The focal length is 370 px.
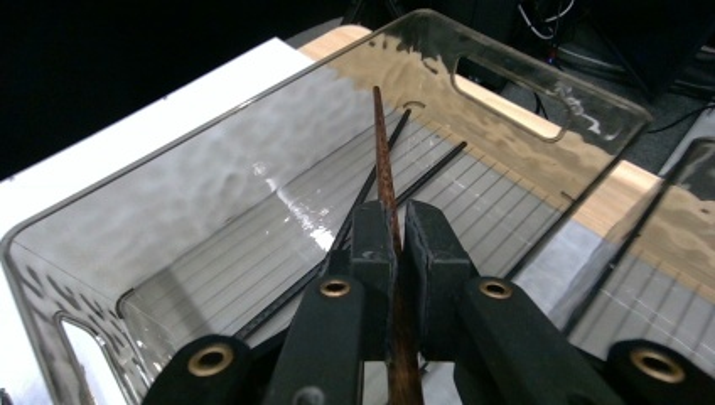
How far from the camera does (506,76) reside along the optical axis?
0.223 m

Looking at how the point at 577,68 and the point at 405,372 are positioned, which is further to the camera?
the point at 577,68

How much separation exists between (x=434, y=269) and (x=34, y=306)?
153mm

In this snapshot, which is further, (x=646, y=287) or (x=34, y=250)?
(x=646, y=287)

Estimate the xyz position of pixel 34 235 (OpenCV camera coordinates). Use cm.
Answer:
(-13.8, 1.4, 15.6)

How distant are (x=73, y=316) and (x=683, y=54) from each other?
54.37 inches

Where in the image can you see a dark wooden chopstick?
(383, 159)

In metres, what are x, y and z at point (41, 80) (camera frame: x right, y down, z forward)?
(-0.492, -0.190, 0.567)

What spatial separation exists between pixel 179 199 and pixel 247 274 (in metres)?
0.057

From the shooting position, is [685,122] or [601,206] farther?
[685,122]

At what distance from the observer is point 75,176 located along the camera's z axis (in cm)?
26.9

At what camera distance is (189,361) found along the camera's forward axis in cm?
5.4

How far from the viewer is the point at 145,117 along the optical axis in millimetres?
304

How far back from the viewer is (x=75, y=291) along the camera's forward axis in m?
0.175

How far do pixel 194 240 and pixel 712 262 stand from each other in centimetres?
29.4

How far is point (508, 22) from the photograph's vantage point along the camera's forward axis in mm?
1058

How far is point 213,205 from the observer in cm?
22.1

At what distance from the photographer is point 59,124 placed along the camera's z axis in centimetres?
61.3
